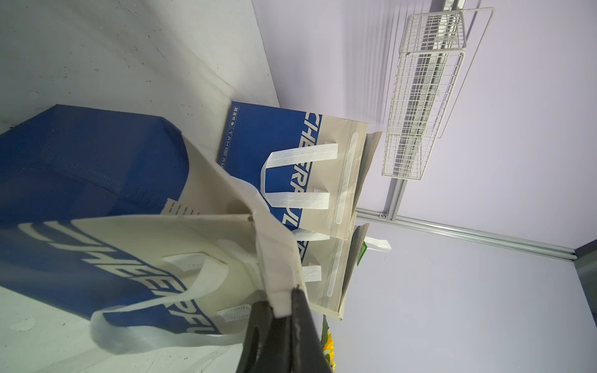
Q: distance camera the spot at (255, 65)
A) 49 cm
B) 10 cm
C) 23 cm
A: A
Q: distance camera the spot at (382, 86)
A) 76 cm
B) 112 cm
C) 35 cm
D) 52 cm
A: D
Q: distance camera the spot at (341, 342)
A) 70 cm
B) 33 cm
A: A
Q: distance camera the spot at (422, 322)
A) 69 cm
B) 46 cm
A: A
